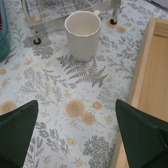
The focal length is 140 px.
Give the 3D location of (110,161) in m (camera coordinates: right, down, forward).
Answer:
(0.055, 0.164, 0.290)

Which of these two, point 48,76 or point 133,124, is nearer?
point 133,124

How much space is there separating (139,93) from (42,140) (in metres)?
0.240

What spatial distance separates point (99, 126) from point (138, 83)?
13.1 centimetres

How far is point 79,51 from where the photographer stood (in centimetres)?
34.5

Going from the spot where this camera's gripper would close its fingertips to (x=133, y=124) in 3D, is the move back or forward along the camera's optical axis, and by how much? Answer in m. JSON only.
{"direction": "back", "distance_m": 0.046}

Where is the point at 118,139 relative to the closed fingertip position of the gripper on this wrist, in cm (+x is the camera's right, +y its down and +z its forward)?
(8.0, 9.5, 13.8)

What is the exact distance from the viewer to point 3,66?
0.394m

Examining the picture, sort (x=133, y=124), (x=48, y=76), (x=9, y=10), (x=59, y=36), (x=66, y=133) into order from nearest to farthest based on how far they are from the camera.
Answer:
(x=133, y=124), (x=66, y=133), (x=48, y=76), (x=59, y=36), (x=9, y=10)

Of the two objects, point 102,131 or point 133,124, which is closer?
point 133,124

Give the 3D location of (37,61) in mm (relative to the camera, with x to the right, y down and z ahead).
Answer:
(-136, -67, 401)

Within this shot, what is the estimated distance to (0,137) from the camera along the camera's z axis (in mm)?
75

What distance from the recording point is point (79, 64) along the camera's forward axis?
0.396 meters

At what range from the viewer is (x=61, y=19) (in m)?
0.409

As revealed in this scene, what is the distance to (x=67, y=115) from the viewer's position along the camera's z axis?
33.3 centimetres

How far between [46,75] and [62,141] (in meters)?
0.180

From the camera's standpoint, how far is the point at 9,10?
502 mm

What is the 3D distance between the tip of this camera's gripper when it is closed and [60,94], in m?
0.215

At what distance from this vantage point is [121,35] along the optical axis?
446mm

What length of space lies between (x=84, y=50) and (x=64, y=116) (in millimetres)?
170

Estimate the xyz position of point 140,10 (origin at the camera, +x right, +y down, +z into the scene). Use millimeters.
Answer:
(201, -264, 500)

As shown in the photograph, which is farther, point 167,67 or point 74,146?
point 167,67

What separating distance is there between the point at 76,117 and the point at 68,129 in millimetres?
33

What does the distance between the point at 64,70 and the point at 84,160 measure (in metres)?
0.232

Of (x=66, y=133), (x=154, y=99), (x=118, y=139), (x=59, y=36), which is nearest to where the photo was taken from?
(x=118, y=139)

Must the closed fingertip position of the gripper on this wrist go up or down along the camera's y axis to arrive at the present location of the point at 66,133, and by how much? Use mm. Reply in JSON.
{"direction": "down", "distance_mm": 93}

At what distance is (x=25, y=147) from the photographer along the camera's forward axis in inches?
4.33
